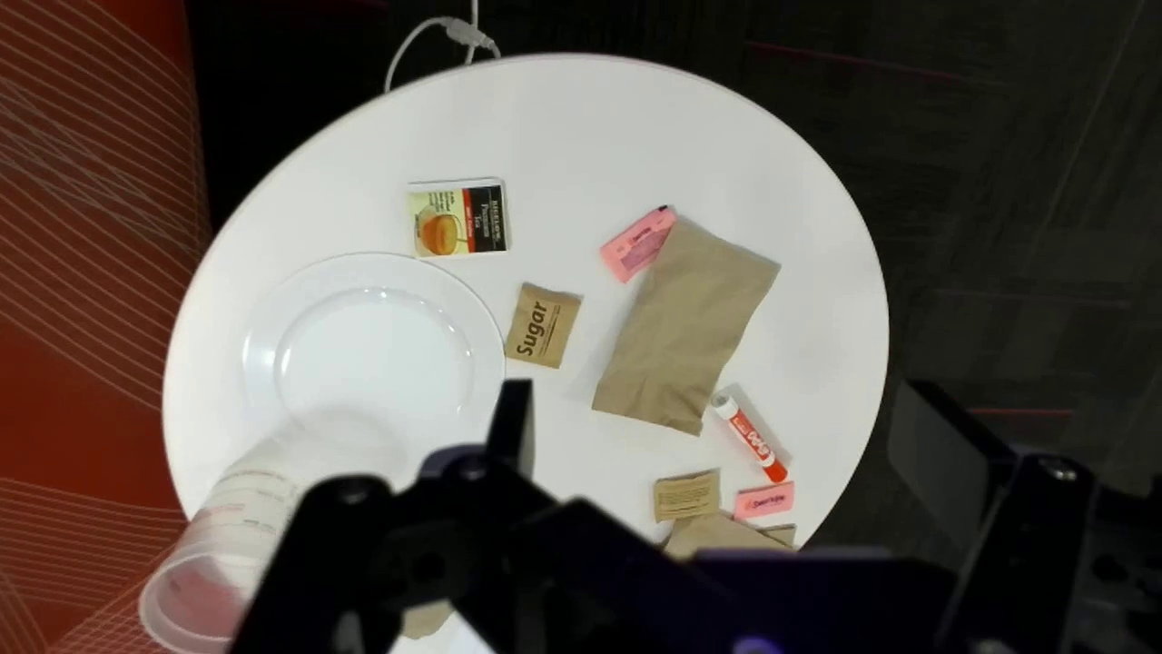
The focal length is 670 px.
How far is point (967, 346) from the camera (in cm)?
165.2
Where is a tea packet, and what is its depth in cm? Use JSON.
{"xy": [461, 219], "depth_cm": 46.8}
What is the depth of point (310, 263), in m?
0.460
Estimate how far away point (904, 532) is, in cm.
195.9
